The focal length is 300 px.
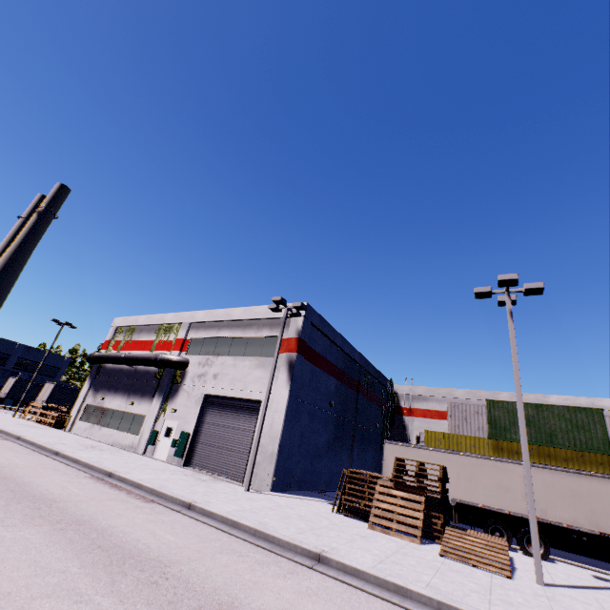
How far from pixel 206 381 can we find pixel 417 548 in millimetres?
15909

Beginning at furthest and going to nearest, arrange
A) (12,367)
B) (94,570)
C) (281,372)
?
(12,367) > (281,372) > (94,570)

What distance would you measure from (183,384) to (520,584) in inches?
816

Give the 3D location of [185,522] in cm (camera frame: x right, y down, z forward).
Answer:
(-360, 655, 917)

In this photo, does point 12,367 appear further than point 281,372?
Yes

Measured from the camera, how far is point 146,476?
13.5 m

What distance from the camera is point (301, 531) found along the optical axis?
31.6ft

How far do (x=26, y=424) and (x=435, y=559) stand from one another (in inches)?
1227

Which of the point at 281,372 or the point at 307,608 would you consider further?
the point at 281,372

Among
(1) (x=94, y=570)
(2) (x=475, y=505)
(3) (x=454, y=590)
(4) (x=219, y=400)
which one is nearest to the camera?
(1) (x=94, y=570)

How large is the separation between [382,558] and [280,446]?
350 inches

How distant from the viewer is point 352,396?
86.2ft

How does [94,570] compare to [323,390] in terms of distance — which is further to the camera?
[323,390]

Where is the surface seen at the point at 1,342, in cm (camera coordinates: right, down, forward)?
(-5256, 652, 5281)

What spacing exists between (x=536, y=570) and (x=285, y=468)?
1155 cm

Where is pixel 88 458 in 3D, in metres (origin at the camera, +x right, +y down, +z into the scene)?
(-10.65, 7.56, 14.98)

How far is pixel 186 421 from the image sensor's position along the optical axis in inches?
821

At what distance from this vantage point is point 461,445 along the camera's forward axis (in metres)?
22.1

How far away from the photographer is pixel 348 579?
23.4 ft

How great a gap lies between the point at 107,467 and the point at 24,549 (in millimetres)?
8947

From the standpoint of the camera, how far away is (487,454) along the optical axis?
2119cm

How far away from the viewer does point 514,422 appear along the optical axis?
21.1 metres

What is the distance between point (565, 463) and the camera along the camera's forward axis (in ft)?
62.7
